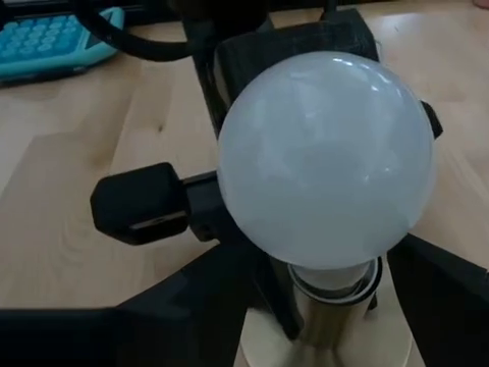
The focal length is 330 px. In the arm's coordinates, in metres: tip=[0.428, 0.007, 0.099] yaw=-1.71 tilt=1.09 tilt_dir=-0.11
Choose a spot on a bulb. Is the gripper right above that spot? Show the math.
Bulb: at (327, 153)
Spot straight below the gripper: (317, 309)
Error right in the image ~ 0.000 m
Error up in the image ~ -0.008 m, after correcting for the viewing angle (in raw pixels, the point is above the landing spot)
Image right, in the arm's axes = (cos(yaw), sin(yaw)) = (cos(-1.71), sin(-1.71)) = (-0.139, -0.990)
Image up, in the arm's axes = (-sin(yaw), cos(yaw)) = (0.990, -0.139)
Move = error right * image right + error up * image up = 0.000 * (-0.139, -0.990) + (-0.008) * (0.990, -0.139) = (-0.008, 0.001) m
New position = tip + move = (0.428, 0.007) + (-0.008, 0.001) = (0.420, 0.008) m
Distance to move = sqrt((-0.008)**2 + 0.001**2) = 0.008 m
Lined up (within 0.02 m)? 0.008 < 0.02, so yes
